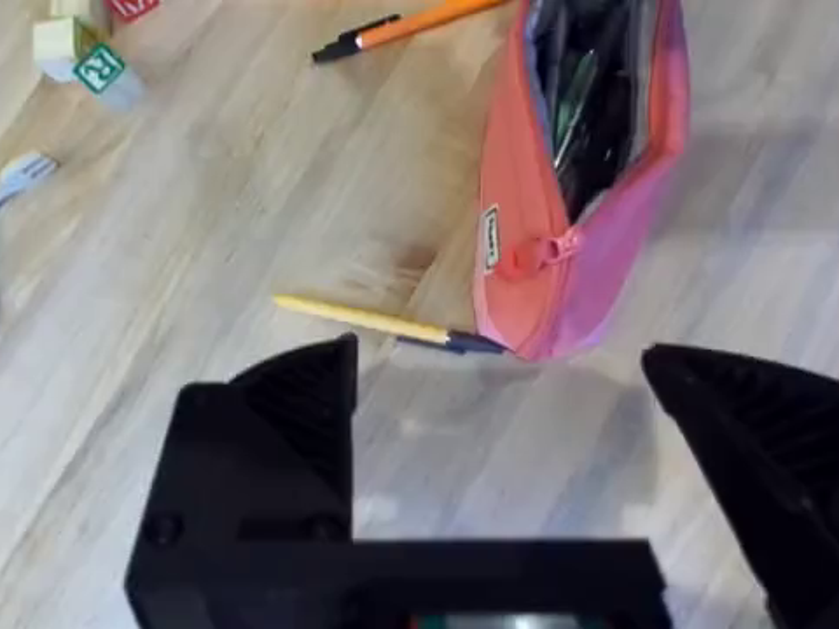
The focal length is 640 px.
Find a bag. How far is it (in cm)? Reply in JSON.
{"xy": [589, 105], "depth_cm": 36.9}
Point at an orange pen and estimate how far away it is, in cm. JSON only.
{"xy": [390, 27], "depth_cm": 42.5}
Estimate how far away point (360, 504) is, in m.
0.386
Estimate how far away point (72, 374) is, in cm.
42.7
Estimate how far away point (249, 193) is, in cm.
43.1
